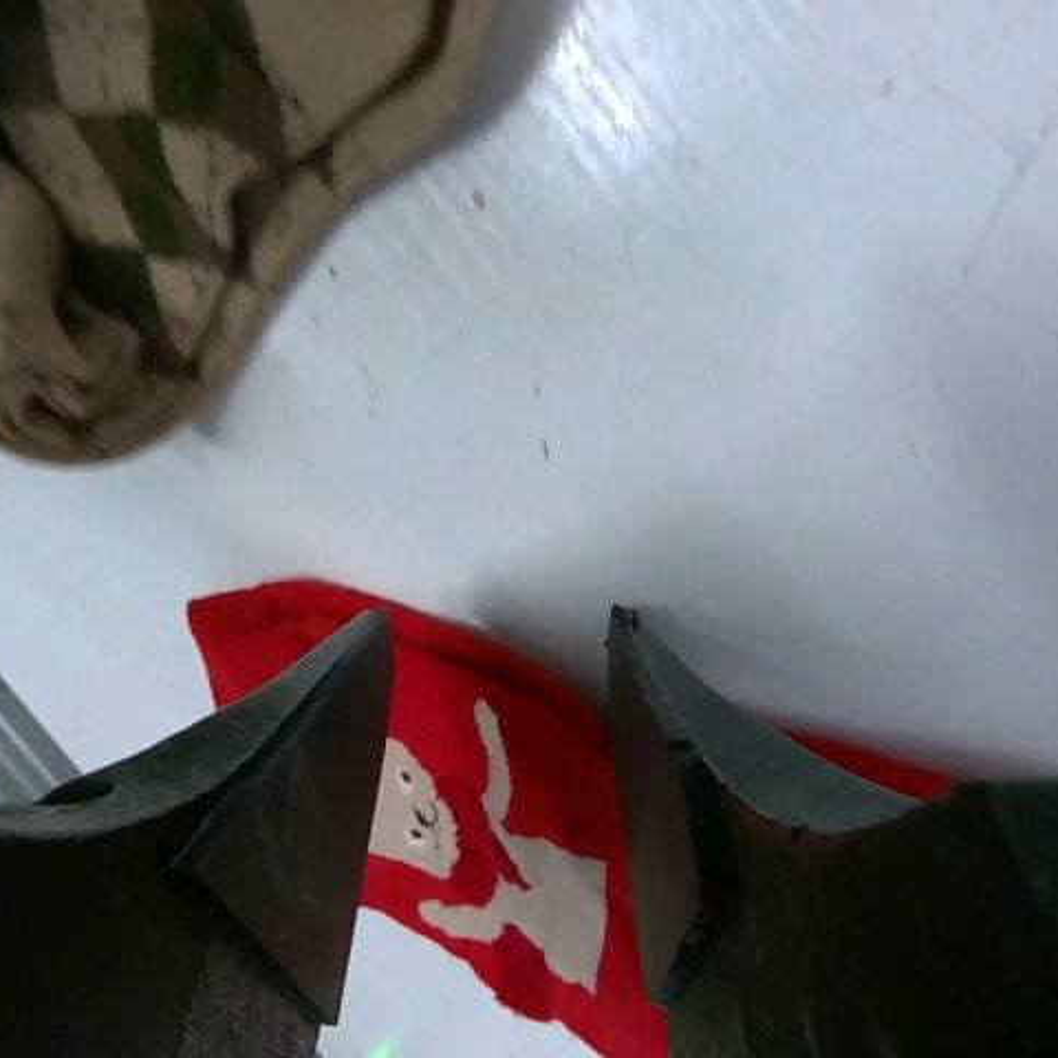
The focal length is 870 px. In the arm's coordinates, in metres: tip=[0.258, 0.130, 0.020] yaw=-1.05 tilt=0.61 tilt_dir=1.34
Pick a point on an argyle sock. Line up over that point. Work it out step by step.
Argyle sock: pixel (179, 155)
Where the gripper would land: (526, 600)
Error right in the image ≈ -0.054 m
Error up in the image ≈ 0.075 m
Image right, in the arm's axes = (cos(yaw), sin(yaw)) = (cos(-1.05), sin(-1.05)) = (0.498, -0.867)
Image up, in the arm's axes = (-sin(yaw), cos(yaw)) = (0.867, 0.498)
Move = error right × image right + error up × image up = -0.054 × (0.498, -0.867) + 0.075 × (0.867, 0.498) = (0.038, 0.084) m
Target = tip + move = (0.258, 0.130) + (0.038, 0.084) = (0.296, 0.214) m
Distance to move = √(0.038² + 0.084²) = 0.092 m
Lined up already (within 0.02 m)? 0.092 ≥ 0.02, so no
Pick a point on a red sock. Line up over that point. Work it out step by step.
Red sock: pixel (532, 849)
Where the gripper would land: (526, 600)
Error right in the image ≈ 0.011 m
Error up in the image ≈ -0.042 m
Image right, in the arm's axes = (cos(yaw), sin(yaw)) = (cos(-1.05), sin(-1.05)) = (0.498, -0.867)
Image up, in the arm's axes = (-sin(yaw), cos(yaw)) = (0.867, 0.498)
Move = error right × image right + error up × image up = 0.011 × (0.498, -0.867) + (-0.042) × (0.867, 0.498) = (-0.031, -0.030) m
Target = tip + move = (0.258, 0.130) + (-0.031, -0.030) = (0.227, 0.100) m
Distance to move = √((-0.031)² + (-0.030)²) = 0.043 m
Lined up already (within 0.02 m)? 0.043 ≥ 0.02, so no
